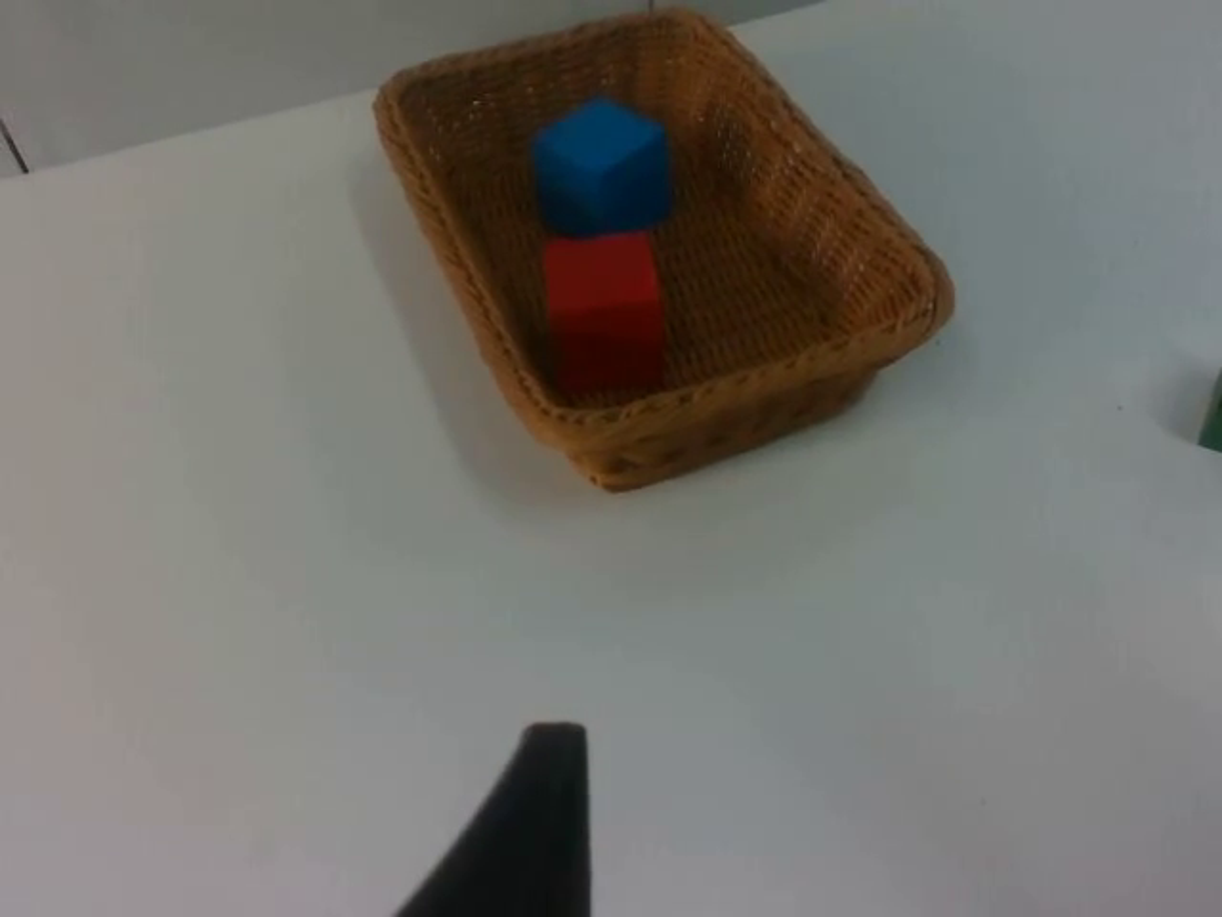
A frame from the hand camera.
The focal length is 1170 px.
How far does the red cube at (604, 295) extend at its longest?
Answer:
69 millimeters.
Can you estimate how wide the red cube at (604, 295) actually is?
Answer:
49 millimeters.
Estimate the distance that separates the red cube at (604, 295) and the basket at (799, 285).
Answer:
121 millimeters.
